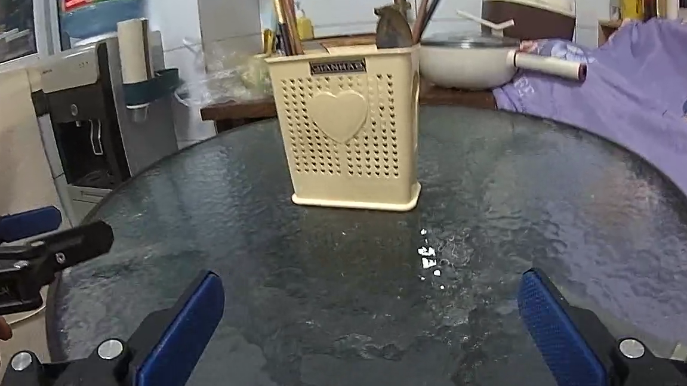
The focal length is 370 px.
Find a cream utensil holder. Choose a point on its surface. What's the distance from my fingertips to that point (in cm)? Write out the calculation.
Where the fingertips would meet: at (371, 266), depth ≈ 12.9 cm
Cream utensil holder: at (347, 104), depth ≈ 33.1 cm
Forward = object depth − fingertip depth = 33.1 − 12.9 = 20.2 cm
Right of the fingertips ≈ -2.1 cm
Down from the fingertips ≈ -9.2 cm
Straight-line distance = √(forward² + right² + down²) = √(20.2² + (-2.1)² + (-9.2)²) = 22.3 cm
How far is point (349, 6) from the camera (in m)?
1.24
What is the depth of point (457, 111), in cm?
71.9
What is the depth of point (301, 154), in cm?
36.9
